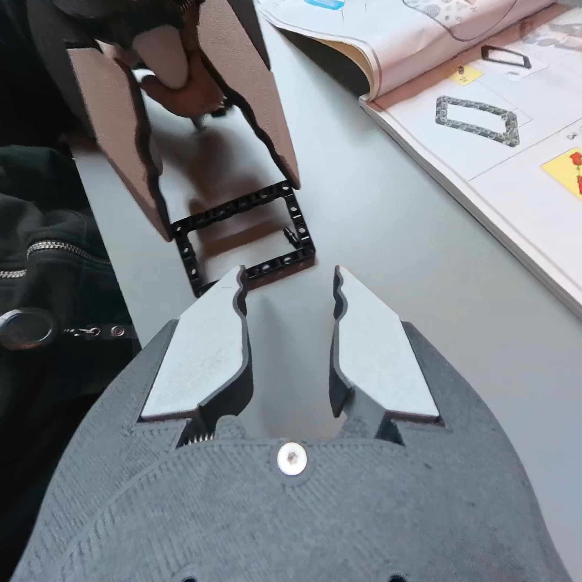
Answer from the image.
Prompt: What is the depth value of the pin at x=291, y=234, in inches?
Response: Around 6.9 in.

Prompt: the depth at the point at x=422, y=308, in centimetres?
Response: Roughly 15.0 cm.

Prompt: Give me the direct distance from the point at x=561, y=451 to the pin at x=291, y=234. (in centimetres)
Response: That's roughly 18.5 cm.

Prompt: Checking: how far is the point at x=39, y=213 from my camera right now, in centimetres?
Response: Depth: 21.1 cm.

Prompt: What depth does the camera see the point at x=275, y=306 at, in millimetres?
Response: Approximately 165 mm.

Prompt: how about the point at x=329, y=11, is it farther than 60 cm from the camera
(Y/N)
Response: N.

